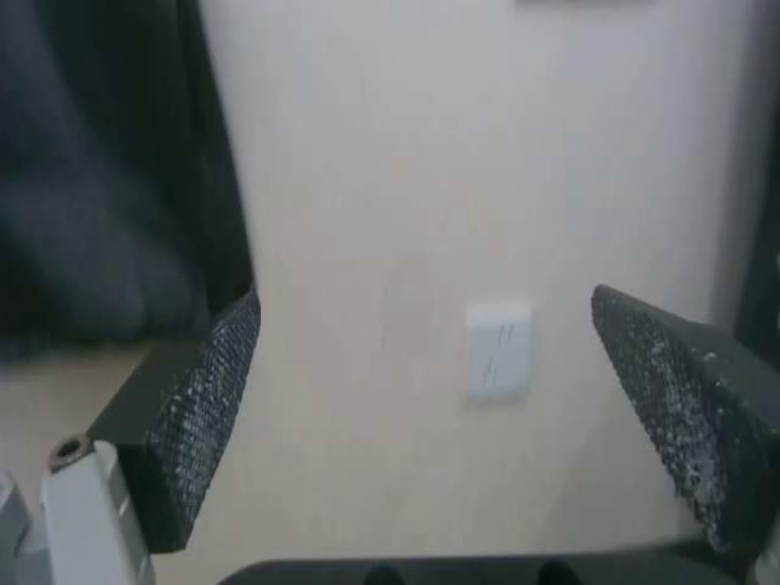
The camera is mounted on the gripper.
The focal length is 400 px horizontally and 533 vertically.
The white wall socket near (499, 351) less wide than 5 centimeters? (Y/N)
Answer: N.
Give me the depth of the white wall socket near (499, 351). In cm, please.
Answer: Approx. 50.8 centimeters.
